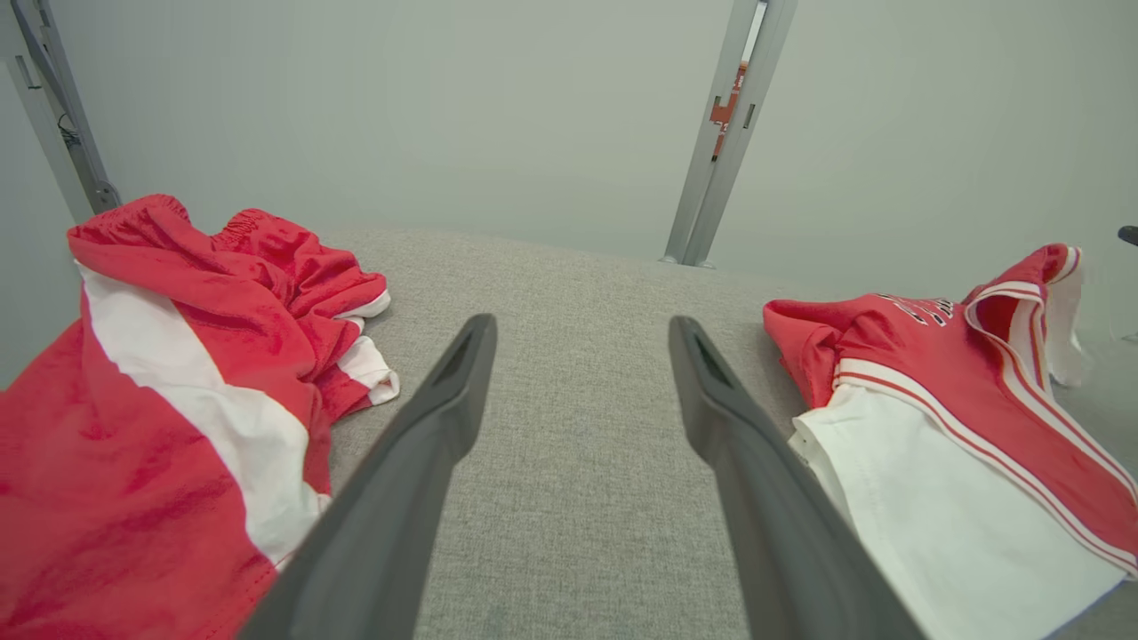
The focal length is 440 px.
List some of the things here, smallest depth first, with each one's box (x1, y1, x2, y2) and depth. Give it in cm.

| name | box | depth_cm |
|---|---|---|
| red and white jersey | [0, 196, 398, 638] | 15.9 |
| red and white jersey | [764, 244, 1138, 579] | 25.2 |

